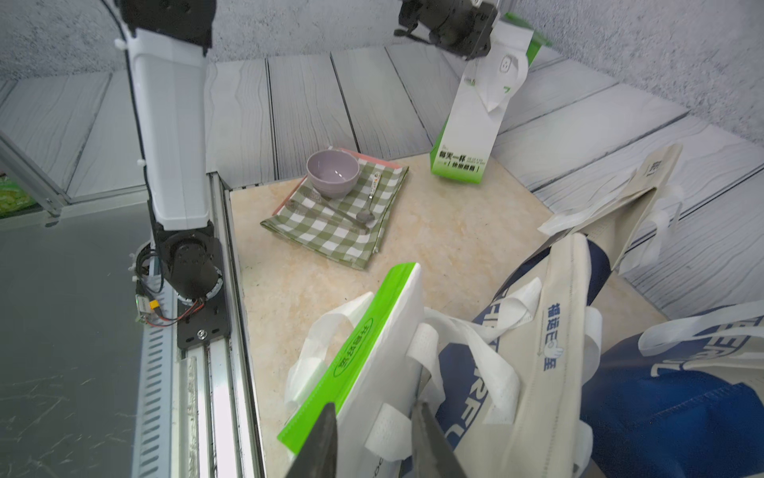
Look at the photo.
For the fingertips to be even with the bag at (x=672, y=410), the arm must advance 11.2 cm.
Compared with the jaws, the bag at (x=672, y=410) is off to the right.
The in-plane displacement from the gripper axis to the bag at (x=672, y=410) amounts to 29.1 cm right and 15.8 cm down.
